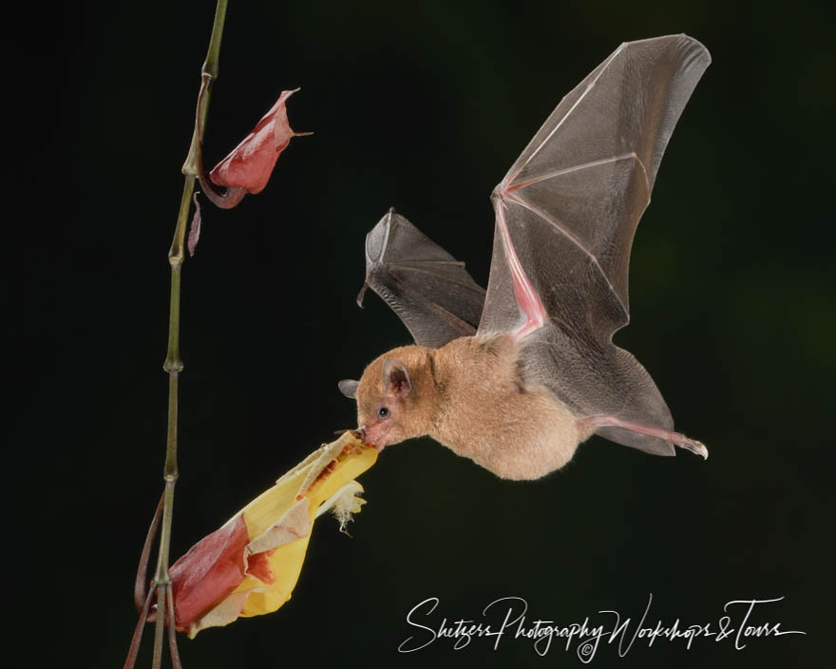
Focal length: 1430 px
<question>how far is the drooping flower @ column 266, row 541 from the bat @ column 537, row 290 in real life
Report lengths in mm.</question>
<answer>111 millimetres.</answer>
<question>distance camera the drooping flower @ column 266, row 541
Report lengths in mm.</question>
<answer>349 millimetres.</answer>
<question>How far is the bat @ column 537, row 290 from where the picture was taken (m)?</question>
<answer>0.406 metres.</answer>
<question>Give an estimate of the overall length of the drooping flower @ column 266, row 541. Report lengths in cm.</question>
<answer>6.5 centimetres.</answer>
